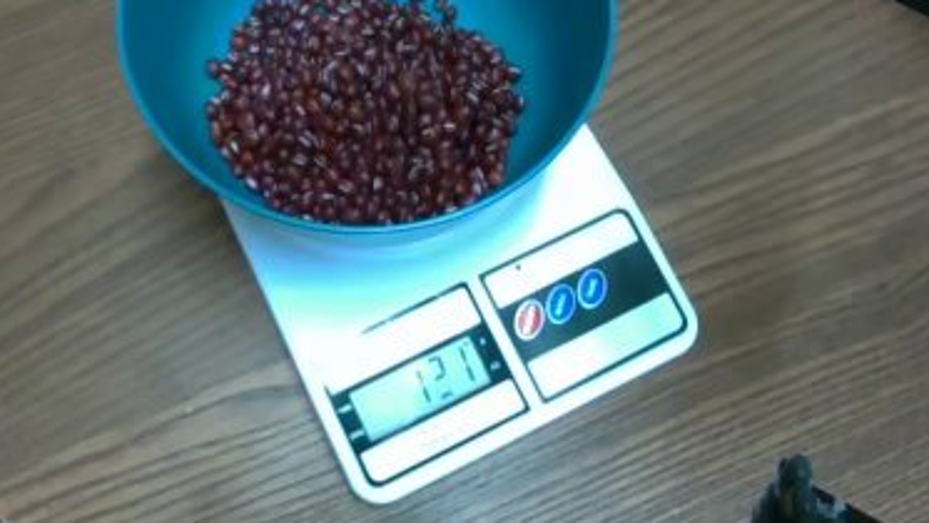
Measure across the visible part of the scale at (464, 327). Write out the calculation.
Actual size ≈ 15.2 cm
Edges: (296, 360), (628, 194)
Size in the image = √((628 − 296)² + (360 − 194)²) = 371 px
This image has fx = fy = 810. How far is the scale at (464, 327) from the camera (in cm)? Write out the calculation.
Distance = focal length × actual size / size in the image = 810 × 15.2 / 371 = 33.2 cm
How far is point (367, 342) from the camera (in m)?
0.318
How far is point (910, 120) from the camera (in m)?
0.370
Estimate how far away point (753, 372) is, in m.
0.333
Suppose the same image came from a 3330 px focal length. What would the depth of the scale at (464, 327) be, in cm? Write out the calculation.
Distance = focal length × actual size / size in the image = 3330 × 15.2 / 371 = 136.4 cm
